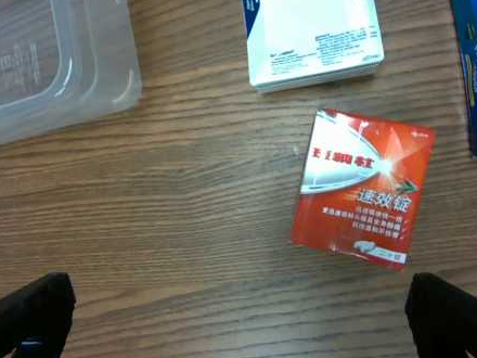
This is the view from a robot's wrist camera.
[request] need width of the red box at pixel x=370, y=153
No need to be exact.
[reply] roughly 68 millimeters
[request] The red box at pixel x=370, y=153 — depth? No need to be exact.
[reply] roughly 209 millimeters
